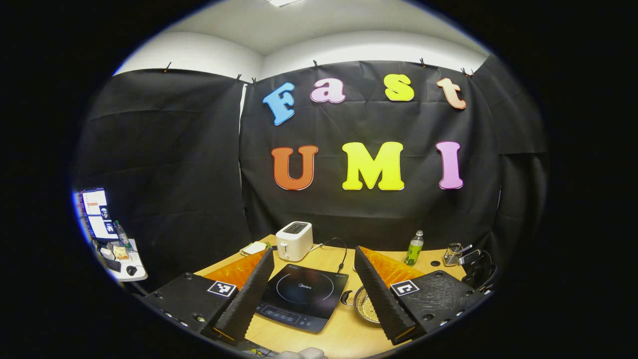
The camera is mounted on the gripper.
[request] Can you measure the surface at (444,186) to the surface at (324,179)?
[reply] Approx. 69.5 centimetres.
[request] What distance is the surface at (307,223) from the camera at?
[reply] Approx. 80.4 centimetres.
[request] What distance separates the surface at (342,169) from the camera?
[reply] Approx. 86.9 centimetres.
[request] How far is the surface at (337,222) located from the surface at (413,87)?
[reply] Approx. 106.2 centimetres.
